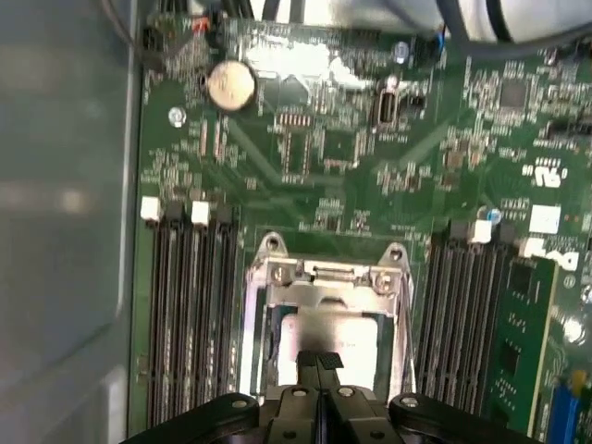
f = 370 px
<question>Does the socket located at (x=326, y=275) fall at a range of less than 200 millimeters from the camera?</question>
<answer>yes</answer>
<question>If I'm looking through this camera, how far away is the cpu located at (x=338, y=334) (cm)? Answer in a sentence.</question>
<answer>Along the camera's viewing axis, the cpu located at (x=338, y=334) is 16.3 centimeters out.</answer>
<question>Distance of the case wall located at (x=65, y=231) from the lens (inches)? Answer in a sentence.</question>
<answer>The case wall located at (x=65, y=231) lies at roughly 4.7 inches from the camera.</answer>
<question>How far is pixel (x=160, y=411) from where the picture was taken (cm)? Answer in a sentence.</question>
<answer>The depth of pixel (x=160, y=411) is 17.4 centimeters.</answer>
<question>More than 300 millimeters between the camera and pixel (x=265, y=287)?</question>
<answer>no</answer>
